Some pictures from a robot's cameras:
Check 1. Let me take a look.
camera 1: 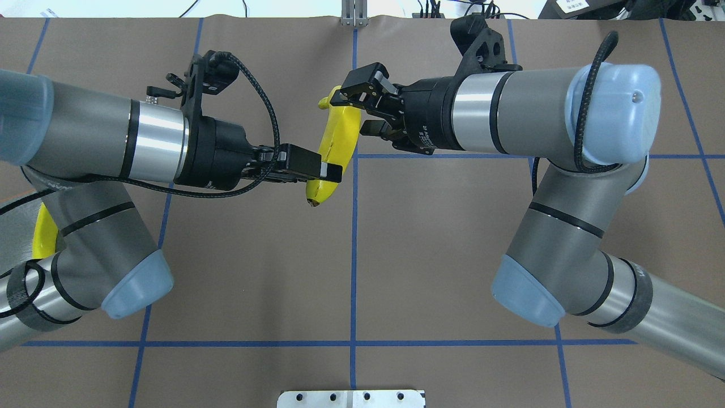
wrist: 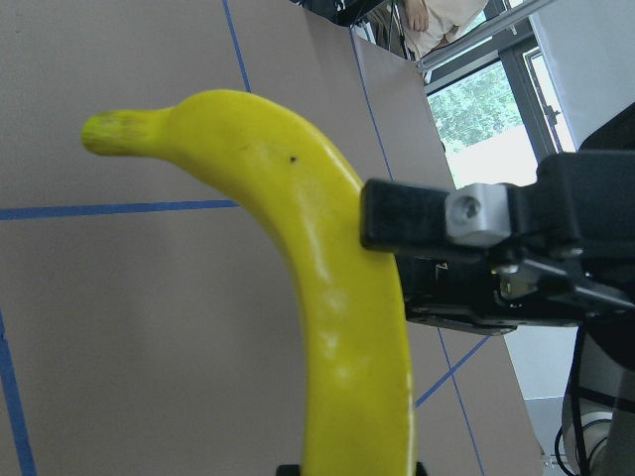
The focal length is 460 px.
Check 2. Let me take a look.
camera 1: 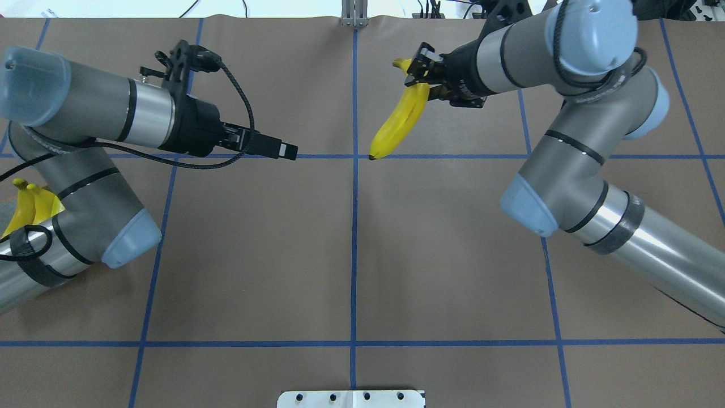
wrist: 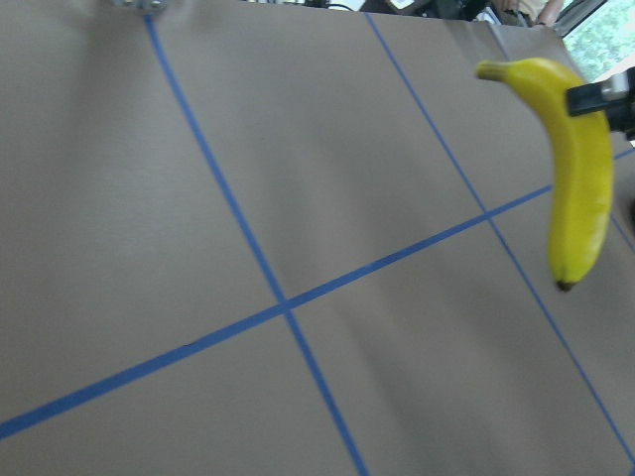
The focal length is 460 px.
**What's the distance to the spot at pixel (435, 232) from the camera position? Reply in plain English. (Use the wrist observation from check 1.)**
Measured from the camera, the spot at pixel (435, 232) is 13.3 cm away.

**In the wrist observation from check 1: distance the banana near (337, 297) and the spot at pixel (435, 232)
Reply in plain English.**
The direct distance between the banana near (337, 297) and the spot at pixel (435, 232) works out to 3.5 cm.

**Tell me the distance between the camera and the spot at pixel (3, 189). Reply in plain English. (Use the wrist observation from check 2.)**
Along the camera's viewing axis, the spot at pixel (3, 189) is 35.5 cm out.

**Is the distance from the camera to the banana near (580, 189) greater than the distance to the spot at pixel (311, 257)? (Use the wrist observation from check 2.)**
no

